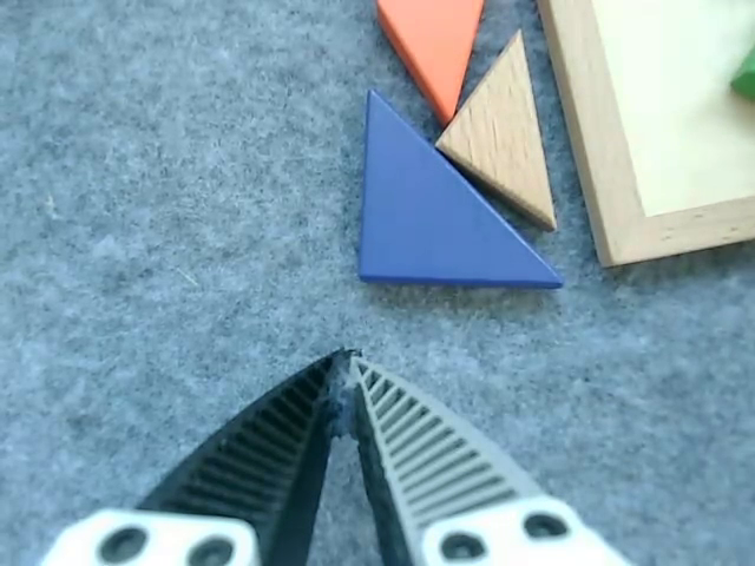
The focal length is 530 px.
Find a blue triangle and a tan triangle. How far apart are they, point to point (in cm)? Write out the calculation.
Blue triangle: at (431, 232), depth ≈ 12.0 cm
Tan triangle: at (493, 140), depth ≈ 12.0 cm
Difference across the image ≈ 2.5 cm
Depth difference = 12.0 − 12.0 = 0.0 cm
Straight-line distance = √(difference across the image² + depth difference²) = √(2.5² + 0.0²) = 2.5 cm
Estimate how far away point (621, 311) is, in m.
0.125
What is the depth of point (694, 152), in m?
0.121
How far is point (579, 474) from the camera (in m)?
0.125
